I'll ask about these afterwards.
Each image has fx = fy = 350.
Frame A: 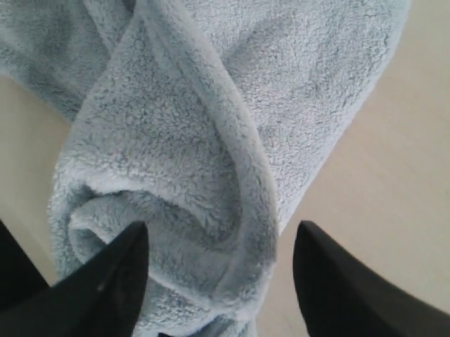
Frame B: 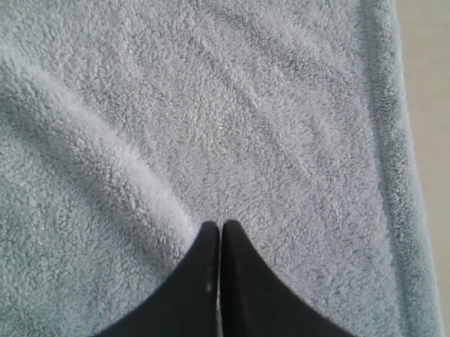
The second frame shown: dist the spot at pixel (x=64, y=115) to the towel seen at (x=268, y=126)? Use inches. approx 4.6 in
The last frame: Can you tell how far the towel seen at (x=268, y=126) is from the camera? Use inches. 8.1 in, roughly.
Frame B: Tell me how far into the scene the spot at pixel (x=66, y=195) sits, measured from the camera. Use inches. It's 7.5 in away.
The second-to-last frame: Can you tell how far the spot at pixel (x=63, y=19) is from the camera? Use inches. The depth is 8.9 in.
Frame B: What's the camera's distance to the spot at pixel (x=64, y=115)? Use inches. Somewhere near 7.9 in.
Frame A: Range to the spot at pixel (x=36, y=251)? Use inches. I'd say 9.5 in.
